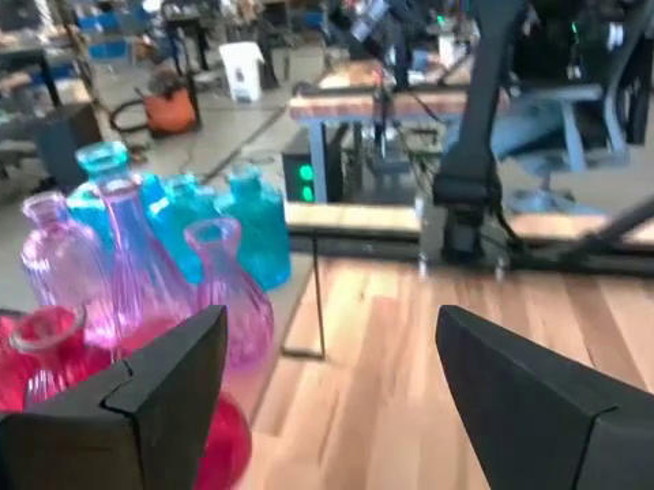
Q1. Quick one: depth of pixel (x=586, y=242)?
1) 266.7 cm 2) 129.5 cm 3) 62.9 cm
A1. 3

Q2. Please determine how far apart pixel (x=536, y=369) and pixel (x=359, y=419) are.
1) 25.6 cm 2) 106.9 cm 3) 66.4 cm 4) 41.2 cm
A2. 4

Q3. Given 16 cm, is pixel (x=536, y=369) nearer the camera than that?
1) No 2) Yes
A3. 2

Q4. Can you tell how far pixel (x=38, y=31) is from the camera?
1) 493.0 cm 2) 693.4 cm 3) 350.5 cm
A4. 3

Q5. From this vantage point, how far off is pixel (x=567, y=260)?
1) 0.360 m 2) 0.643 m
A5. 2

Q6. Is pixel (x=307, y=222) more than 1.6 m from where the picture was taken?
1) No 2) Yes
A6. 1

